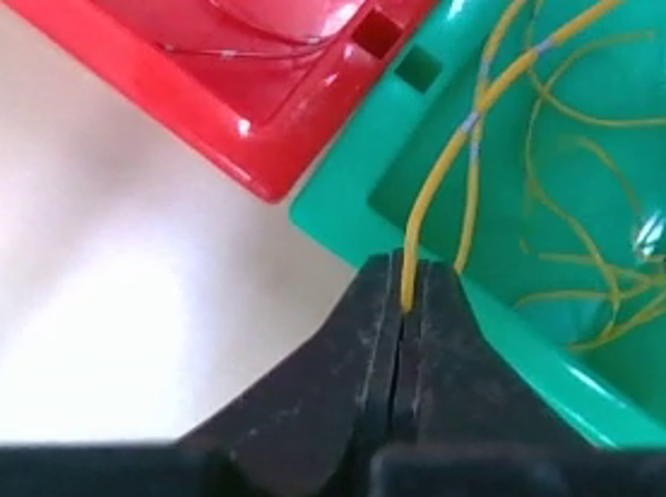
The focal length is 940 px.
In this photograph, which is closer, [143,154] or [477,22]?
[477,22]

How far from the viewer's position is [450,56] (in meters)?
0.166

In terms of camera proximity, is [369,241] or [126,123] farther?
[126,123]

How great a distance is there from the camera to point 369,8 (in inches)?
6.40

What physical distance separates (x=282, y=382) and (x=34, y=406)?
0.156 meters

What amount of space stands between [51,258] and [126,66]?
8.5cm

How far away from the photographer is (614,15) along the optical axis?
0.780 ft

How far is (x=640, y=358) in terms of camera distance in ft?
0.784

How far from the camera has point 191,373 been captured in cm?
23.8

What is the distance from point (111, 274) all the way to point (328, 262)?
5.2 cm

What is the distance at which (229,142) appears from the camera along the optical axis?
0.164 meters

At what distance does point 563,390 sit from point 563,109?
89 mm

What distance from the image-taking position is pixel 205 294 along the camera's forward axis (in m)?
0.237

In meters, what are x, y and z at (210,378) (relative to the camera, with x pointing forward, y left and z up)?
(0.238, 0.029, -0.031)

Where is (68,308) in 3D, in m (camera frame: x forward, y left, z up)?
(0.235, 0.062, -0.014)

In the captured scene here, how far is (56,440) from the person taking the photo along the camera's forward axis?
23.6cm

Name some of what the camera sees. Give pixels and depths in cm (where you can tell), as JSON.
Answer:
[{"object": "yellow-orange cable", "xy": [467, 123]}, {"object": "red bin", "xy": [277, 123], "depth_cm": 16.4}]

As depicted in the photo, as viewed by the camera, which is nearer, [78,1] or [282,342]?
[78,1]
